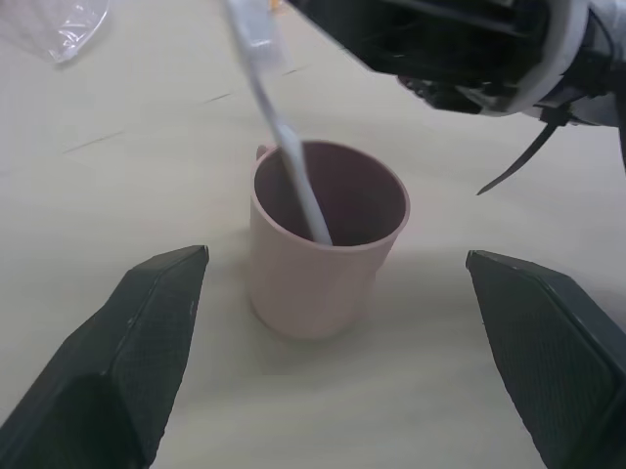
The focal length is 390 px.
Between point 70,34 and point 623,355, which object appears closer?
point 623,355

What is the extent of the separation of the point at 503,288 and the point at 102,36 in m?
0.49

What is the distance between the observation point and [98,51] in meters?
0.41

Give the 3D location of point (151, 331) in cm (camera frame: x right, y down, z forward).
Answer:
(-2.8, 1.7, 6.7)

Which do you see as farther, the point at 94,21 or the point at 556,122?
the point at 94,21

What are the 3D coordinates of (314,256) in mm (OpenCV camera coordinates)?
(1, 9, 166)

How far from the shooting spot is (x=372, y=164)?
0.667 ft

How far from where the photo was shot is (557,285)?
0.232 ft

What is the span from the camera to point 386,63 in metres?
0.14

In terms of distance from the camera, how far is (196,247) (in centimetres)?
9.7

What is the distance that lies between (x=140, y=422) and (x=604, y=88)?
21.0 centimetres

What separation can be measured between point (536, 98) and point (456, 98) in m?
0.03

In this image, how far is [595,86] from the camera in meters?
0.17

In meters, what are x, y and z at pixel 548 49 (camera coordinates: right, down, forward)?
(0.086, -0.068, 0.139)

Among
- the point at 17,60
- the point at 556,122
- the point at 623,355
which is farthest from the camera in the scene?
the point at 17,60

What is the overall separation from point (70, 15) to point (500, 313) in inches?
20.99

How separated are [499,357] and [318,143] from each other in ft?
0.47

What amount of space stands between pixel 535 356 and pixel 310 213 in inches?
5.76

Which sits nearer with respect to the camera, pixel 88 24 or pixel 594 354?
pixel 594 354

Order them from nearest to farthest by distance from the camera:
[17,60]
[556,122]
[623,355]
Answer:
[623,355] < [556,122] < [17,60]

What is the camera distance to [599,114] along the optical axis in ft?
0.60

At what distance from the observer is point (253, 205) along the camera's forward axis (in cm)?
16.8

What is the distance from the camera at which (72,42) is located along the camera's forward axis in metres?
0.41
